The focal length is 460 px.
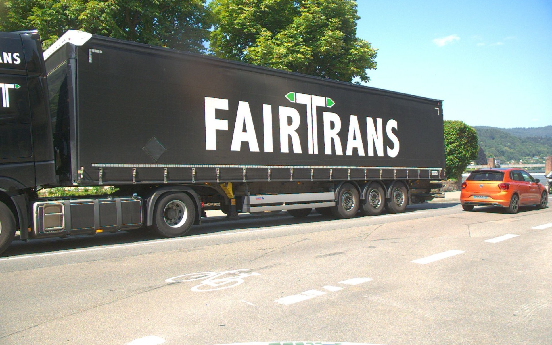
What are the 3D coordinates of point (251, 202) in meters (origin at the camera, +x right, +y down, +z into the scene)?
(-0.75, 0.79, 11.78)

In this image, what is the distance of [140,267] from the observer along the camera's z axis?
279 inches

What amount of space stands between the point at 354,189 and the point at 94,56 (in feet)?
27.5

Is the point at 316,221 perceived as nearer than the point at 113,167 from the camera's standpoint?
No

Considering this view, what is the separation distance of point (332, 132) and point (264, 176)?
285 cm

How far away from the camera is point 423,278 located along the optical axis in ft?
21.3

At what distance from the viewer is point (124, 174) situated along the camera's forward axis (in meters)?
9.53

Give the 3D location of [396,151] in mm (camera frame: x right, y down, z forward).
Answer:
(3939, -605, 15782)

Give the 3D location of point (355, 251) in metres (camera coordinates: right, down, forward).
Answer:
(1.36, 1.40, 8.36)

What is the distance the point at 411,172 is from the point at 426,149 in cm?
134

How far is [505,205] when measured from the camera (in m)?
14.6

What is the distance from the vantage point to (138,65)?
32.4 ft

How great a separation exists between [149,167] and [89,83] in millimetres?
1994

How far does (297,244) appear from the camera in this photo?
9.22 meters

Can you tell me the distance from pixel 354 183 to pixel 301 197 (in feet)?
7.80

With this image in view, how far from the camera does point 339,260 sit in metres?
7.62

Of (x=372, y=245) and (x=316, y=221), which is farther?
(x=316, y=221)

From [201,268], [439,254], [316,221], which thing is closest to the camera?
[201,268]

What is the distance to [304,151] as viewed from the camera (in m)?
12.9

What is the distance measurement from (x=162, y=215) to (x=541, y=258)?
736cm

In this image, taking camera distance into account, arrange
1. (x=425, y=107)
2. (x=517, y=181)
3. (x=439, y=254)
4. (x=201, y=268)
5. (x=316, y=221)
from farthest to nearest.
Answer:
(x=425, y=107)
(x=517, y=181)
(x=316, y=221)
(x=439, y=254)
(x=201, y=268)

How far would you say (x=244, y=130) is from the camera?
11646mm

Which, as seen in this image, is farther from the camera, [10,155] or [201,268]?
[10,155]
